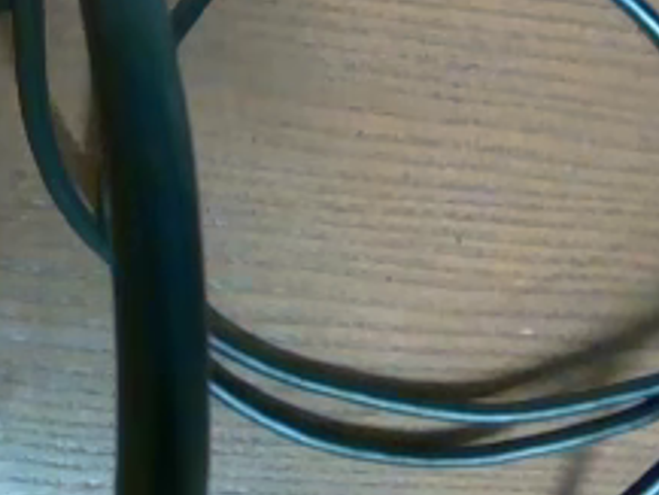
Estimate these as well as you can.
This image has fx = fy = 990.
Determine whether point 618,183 is located at a distance greater than 10 cm from the camera. (yes/no)
=> Yes.
How far away does point 605,132 sit from the point where this was shot? Give it in cm.
=> Around 23.1 cm.
Please tell me the depth of point 457,220 as seen from the camera. Give it in cm.
=> Around 22.0 cm.
Find the distance between point 441,332 and the camera. Give it in cm.
=> Around 22.1 cm.
what depth is point 280,393 at
Give it in cm.
=> Around 20.9 cm.
Check: point 302,271 nearer than 30 cm to camera? (yes/no)
=> Yes.
From where this photo was taken, how far away is point 378,171? Give it in cm.
=> Around 21.2 cm.
